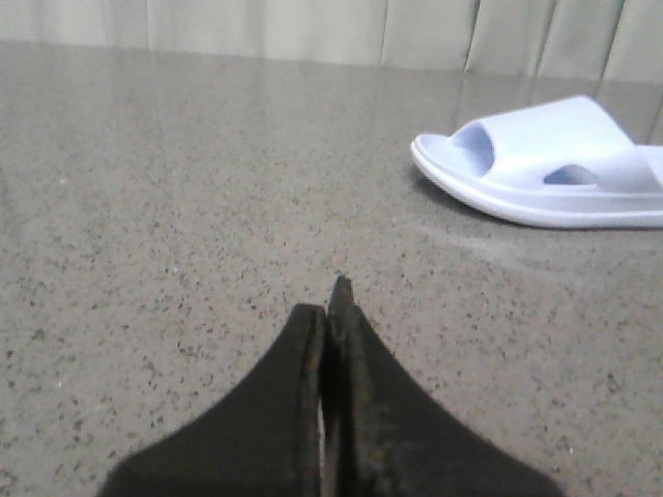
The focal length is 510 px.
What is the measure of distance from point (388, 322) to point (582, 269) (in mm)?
122

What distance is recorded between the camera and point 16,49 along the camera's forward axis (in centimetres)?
66.2

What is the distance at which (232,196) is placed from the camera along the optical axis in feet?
1.079

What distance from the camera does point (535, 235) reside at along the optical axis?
1.012ft

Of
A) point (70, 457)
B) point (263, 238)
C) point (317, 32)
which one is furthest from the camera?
point (317, 32)

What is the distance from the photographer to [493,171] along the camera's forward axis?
0.318 metres

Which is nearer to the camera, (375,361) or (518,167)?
(375,361)

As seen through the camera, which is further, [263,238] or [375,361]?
[263,238]

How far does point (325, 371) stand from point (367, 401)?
0.030 m

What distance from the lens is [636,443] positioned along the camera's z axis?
0.180 m

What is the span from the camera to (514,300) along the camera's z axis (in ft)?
0.817

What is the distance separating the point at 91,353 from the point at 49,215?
0.418 ft

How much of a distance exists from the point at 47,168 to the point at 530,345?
1.057 ft

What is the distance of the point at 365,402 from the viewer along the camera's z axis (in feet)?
0.256

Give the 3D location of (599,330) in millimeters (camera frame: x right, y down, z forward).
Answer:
(122, 48, 233)

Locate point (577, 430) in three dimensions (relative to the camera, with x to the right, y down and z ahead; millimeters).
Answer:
(88, 73, 184)

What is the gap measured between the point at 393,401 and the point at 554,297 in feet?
0.661

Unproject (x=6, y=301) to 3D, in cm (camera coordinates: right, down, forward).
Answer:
(-14.3, 3.4, 22.6)

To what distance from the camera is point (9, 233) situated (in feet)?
0.901

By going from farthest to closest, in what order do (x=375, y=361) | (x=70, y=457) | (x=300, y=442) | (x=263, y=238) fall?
(x=263, y=238)
(x=70, y=457)
(x=375, y=361)
(x=300, y=442)

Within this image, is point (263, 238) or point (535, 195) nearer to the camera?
point (263, 238)

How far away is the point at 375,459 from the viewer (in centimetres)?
6.3

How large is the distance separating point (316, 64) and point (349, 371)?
64.9 centimetres
